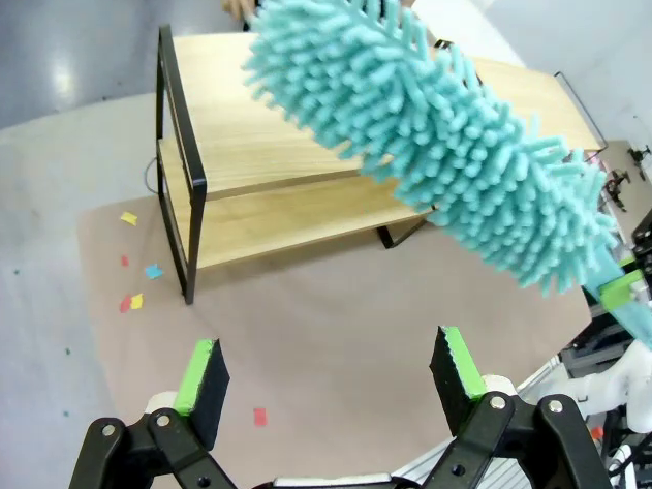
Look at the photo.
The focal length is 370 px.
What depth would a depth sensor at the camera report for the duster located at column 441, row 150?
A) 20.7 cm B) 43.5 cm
A)

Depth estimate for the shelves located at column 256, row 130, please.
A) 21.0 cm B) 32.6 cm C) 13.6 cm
B)

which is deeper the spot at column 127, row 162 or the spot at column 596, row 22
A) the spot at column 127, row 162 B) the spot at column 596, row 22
B)

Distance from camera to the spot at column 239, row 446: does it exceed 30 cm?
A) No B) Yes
B)

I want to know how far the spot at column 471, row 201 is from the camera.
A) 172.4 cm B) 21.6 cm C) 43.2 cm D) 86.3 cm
B)

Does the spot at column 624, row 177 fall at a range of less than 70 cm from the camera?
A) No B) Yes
A)

